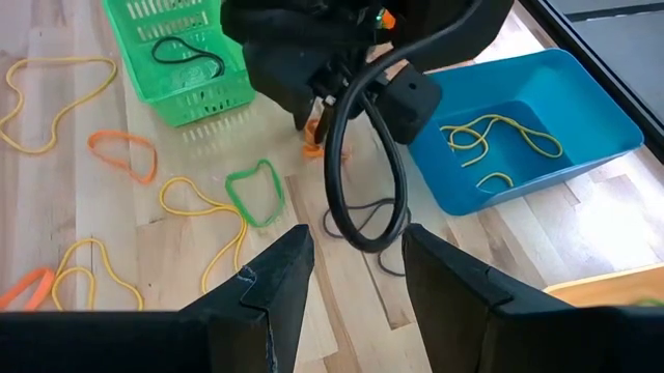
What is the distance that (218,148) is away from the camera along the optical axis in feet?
1.065

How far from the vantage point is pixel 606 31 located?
1.916 m

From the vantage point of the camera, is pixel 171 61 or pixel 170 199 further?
pixel 171 61

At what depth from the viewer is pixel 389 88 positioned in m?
0.244

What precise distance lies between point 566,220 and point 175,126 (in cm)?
39.1

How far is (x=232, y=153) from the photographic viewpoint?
0.323 meters

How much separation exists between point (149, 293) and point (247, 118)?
182 millimetres

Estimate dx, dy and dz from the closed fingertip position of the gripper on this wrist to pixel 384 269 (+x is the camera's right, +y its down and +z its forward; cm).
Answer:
(3.5, 5.4, 17.5)

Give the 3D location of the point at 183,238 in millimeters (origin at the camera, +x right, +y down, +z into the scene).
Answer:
(-122, 46, 281)

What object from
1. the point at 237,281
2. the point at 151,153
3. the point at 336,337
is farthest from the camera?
the point at 151,153

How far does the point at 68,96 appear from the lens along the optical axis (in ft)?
1.097

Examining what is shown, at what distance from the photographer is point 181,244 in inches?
10.96

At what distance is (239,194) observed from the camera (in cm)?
30.5

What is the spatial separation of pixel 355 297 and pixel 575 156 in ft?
0.913

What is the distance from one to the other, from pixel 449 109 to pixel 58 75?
0.410m

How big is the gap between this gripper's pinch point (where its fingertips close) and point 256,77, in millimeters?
154

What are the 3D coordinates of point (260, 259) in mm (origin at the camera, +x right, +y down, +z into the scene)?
(-16, 18, 78)

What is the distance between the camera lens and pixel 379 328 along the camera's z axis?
10.36 inches

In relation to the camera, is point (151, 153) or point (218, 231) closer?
point (218, 231)

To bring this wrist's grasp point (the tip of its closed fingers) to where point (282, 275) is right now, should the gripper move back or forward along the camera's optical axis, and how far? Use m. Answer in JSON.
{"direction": "back", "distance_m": 0.038}

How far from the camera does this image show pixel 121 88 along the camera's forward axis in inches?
13.62

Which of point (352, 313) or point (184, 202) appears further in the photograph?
point (184, 202)

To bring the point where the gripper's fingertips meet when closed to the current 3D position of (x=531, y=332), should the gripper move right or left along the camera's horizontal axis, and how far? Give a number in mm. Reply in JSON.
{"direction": "right", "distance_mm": 20}

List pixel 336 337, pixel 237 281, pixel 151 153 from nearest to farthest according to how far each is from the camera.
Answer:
1. pixel 237 281
2. pixel 336 337
3. pixel 151 153

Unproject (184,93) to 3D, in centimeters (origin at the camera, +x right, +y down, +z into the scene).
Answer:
(-12.5, -7.7, 28.9)

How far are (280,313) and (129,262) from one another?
255 mm

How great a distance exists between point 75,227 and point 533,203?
1.360 feet
